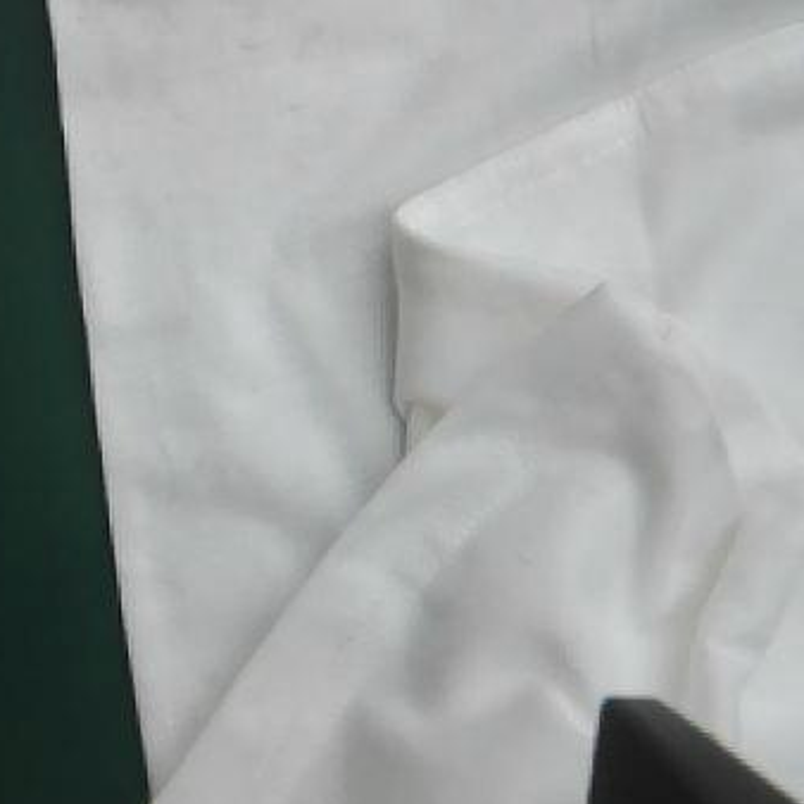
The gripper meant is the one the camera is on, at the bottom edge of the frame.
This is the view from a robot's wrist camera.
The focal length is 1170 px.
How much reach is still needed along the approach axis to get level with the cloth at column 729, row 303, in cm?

About 14.9 centimeters

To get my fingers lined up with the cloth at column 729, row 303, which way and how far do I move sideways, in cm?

10.0 centimeters right

